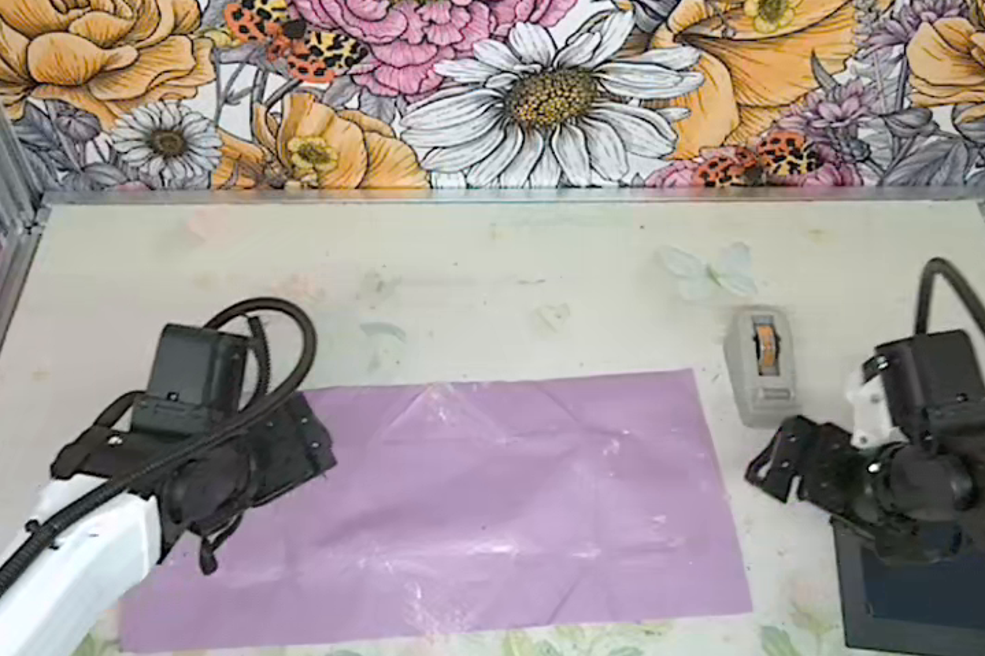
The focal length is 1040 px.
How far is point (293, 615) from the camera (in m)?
0.913
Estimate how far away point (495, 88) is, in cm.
116.9
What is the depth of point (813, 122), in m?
1.220
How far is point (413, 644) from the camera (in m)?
0.892
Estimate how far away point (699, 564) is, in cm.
96.3
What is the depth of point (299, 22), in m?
1.101
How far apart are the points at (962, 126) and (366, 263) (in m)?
0.715
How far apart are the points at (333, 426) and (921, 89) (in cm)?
75.8
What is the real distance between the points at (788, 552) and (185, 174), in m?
0.814
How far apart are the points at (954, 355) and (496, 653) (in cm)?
44.9
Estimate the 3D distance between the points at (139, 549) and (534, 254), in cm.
70.1
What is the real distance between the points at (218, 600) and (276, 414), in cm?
23.8
